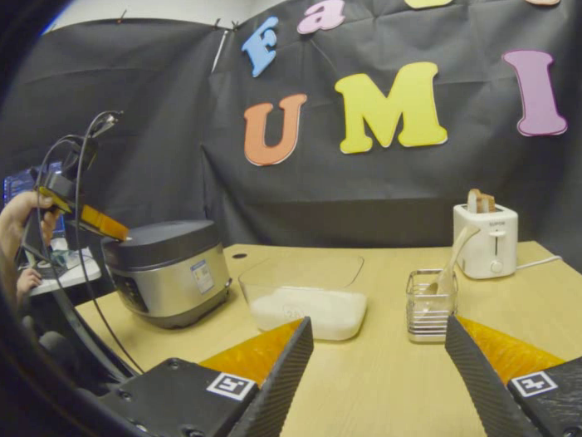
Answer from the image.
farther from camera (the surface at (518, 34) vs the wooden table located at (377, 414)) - the surface at (518, 34)
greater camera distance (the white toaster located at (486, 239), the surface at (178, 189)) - the surface at (178, 189)
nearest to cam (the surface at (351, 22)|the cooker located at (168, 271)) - the cooker located at (168, 271)
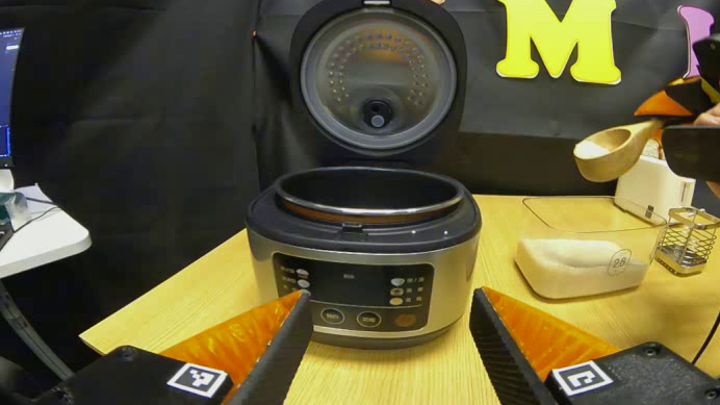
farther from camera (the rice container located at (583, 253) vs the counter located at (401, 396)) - the rice container
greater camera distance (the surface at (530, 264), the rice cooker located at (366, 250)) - the surface at (530, 264)
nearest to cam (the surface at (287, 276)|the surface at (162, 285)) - the surface at (287, 276)
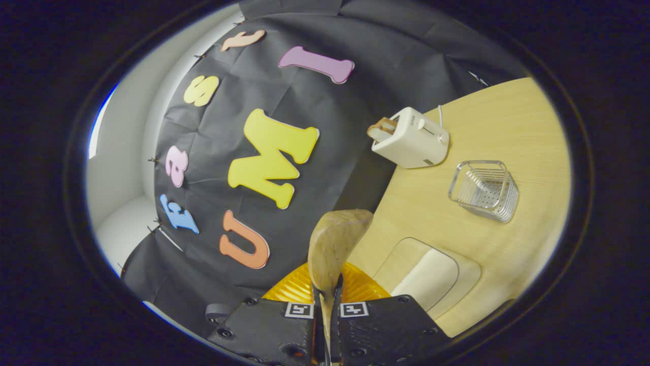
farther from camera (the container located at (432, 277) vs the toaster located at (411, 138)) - the toaster
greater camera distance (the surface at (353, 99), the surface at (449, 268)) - the surface at (353, 99)
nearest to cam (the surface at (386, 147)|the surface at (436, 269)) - the surface at (436, 269)
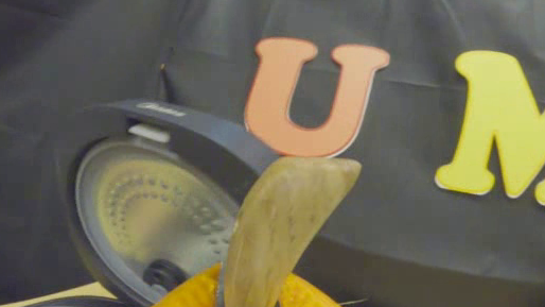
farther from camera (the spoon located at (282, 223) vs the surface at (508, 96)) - the surface at (508, 96)
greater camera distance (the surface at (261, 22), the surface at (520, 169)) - the surface at (261, 22)
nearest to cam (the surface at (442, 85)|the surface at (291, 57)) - the surface at (442, 85)
